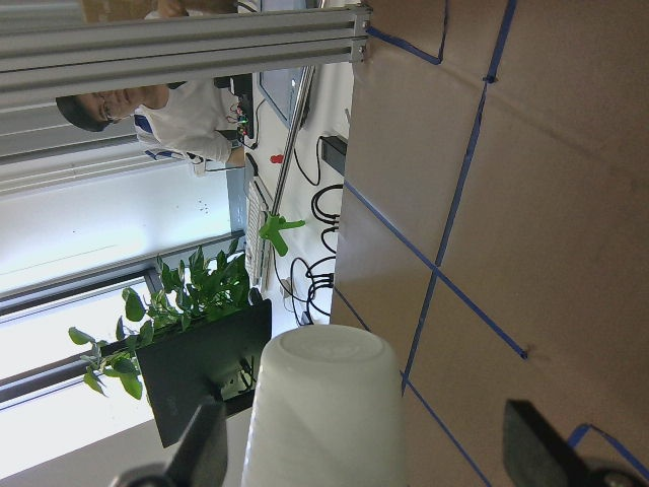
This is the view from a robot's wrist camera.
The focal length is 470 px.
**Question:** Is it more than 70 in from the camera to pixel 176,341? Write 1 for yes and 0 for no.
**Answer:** 0

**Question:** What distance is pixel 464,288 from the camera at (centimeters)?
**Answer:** 58.1 cm

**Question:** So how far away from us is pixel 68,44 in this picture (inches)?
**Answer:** 17.8 in

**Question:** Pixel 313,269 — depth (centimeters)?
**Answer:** 114.7 cm

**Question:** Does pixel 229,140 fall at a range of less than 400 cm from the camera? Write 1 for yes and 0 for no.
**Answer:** 1

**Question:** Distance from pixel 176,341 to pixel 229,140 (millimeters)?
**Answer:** 921 mm

